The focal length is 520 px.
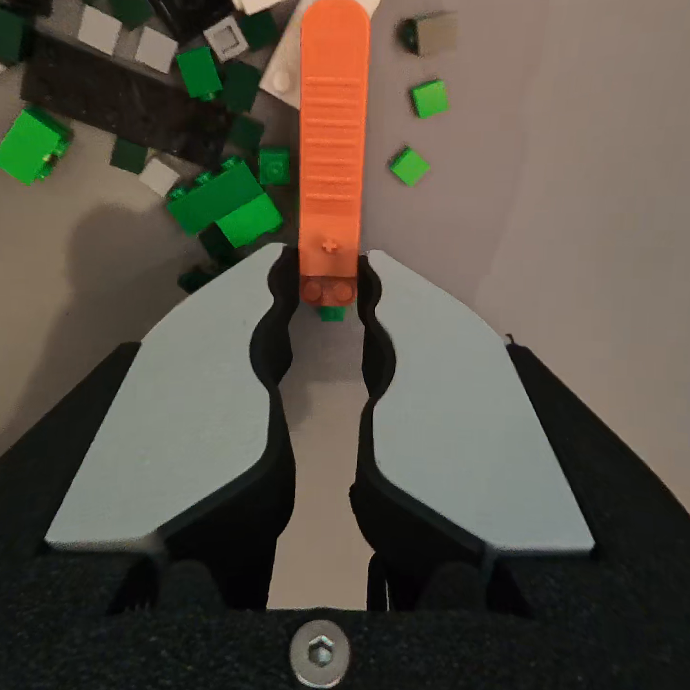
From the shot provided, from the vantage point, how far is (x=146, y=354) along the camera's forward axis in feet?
0.298

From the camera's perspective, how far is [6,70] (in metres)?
0.113

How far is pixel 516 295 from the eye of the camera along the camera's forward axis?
0.176 metres

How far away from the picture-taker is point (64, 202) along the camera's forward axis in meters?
0.134

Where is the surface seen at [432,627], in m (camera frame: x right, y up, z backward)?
(0.008, -0.027, -0.055)

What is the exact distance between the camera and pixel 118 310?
0.512 feet

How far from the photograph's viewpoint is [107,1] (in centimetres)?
10.8

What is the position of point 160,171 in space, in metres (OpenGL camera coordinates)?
(-0.049, 0.047, -0.131)

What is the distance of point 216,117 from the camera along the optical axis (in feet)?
0.405

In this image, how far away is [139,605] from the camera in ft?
0.209

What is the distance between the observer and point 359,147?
0.119 metres
